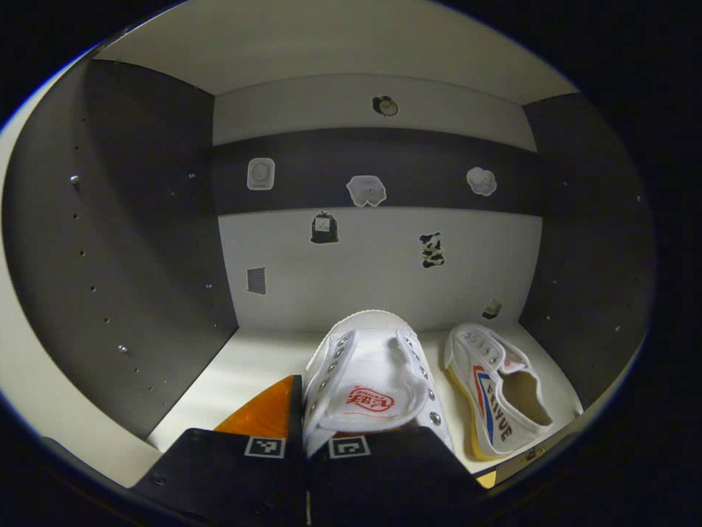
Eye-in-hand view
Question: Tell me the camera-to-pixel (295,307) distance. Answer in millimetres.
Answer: Somewhere near 327 mm.

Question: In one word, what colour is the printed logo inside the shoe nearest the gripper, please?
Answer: Red

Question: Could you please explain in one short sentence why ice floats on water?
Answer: Ice floats because it is less dense than liquid water.

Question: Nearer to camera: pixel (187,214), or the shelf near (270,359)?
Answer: Pixel (187,214), I think.

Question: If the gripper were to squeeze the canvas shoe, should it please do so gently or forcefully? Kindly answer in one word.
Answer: Gently

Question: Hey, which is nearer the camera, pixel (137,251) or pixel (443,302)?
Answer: The nearer one is pixel (137,251).

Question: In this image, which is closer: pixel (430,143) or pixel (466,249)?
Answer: Closer: pixel (430,143)

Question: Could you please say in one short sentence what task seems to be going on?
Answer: A gripper seems to be picking up or placing a shoe inside a cabinet or box.

